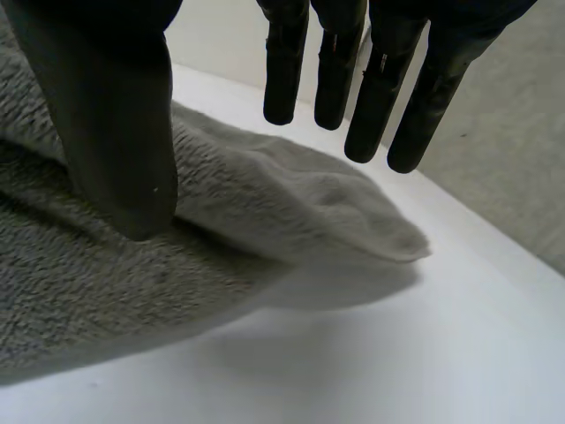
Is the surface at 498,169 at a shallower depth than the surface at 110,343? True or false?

false

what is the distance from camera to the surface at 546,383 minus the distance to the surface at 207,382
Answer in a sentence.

Depth-wise, the surface at 546,383 exceeds the surface at 207,382 by 0.097 m.

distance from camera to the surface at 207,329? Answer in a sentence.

The surface at 207,329 lies at roughly 0.171 m from the camera.

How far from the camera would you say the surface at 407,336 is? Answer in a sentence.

The range from the camera to the surface at 407,336 is 0.228 m.

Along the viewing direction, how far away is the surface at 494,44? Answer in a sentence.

The distance between the lens and the surface at 494,44 is 0.588 m.

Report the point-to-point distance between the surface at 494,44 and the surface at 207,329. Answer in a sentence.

A straight line from the surface at 494,44 to the surface at 207,329 would be 0.672 m long.

